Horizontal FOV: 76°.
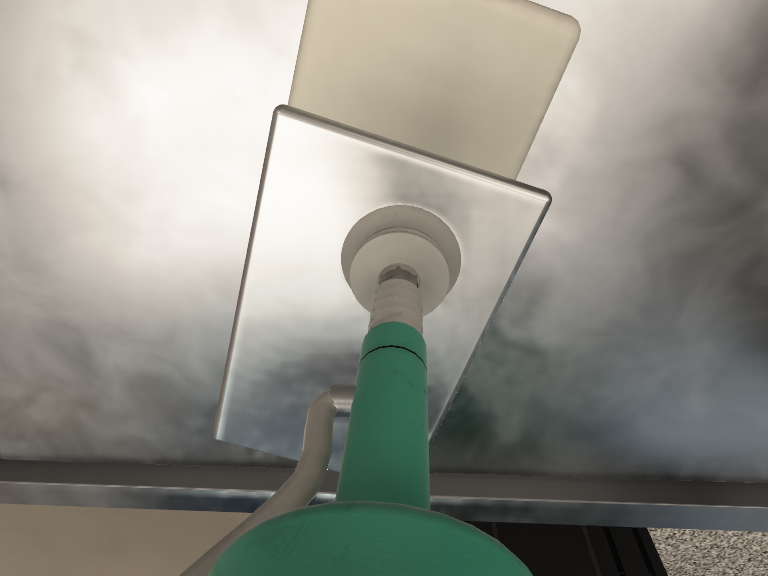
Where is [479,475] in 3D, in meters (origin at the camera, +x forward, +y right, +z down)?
(0.415, 0.080, 0.157)

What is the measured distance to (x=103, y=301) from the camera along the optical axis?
35.7 cm

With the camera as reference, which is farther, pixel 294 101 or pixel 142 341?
pixel 142 341

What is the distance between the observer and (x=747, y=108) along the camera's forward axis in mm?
269

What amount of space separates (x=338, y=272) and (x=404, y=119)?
4.25 inches

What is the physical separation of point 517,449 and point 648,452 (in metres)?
0.103

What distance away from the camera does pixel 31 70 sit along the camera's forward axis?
0.929 ft

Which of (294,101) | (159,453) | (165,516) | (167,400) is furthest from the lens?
(165,516)

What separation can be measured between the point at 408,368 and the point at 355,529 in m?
0.058

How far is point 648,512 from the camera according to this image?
1.283 ft

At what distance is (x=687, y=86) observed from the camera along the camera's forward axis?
0.872 feet

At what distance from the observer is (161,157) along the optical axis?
0.303 meters

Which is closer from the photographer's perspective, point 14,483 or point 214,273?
point 214,273

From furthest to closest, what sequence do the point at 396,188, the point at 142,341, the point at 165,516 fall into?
1. the point at 165,516
2. the point at 142,341
3. the point at 396,188

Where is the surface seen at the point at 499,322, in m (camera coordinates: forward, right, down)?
(0.345, 0.080, 0.024)

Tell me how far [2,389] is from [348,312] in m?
0.371

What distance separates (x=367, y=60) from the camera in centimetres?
24.2

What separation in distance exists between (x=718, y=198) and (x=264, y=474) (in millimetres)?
389

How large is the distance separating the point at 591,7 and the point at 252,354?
0.781ft

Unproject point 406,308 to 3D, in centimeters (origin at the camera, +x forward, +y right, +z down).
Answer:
(14.2, 0.6, 0.6)

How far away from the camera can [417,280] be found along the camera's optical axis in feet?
0.549

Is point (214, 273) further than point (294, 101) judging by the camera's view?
Yes

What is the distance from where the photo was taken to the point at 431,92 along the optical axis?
9.74 inches
